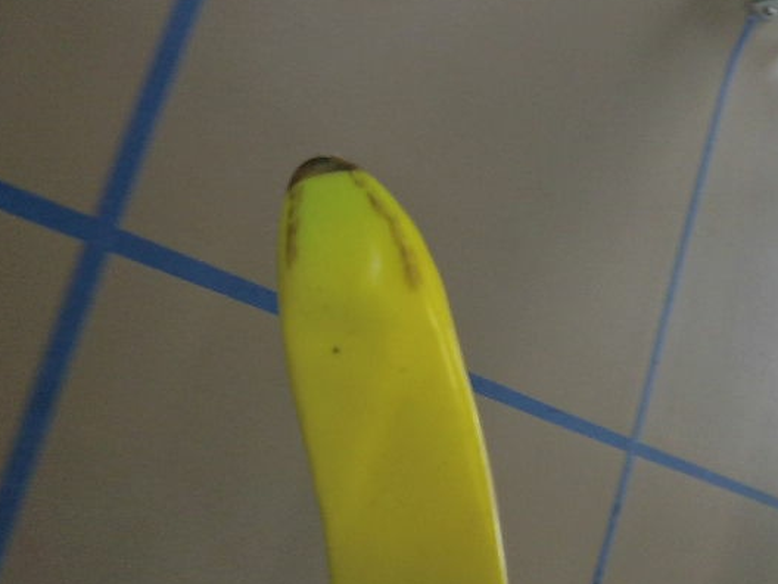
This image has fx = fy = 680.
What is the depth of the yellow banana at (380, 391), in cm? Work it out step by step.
Real size ≈ 3.3 cm
Opposite edges: (297, 408), (466, 375)
Size in the image = √((466 - 297)² + (408 - 375)²) = 172 px
Depth = focal length × real size / size in the image = 680 × 3.3 / 172 = 13.0 cm
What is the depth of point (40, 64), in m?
0.25
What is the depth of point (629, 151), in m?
0.49
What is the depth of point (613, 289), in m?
0.50
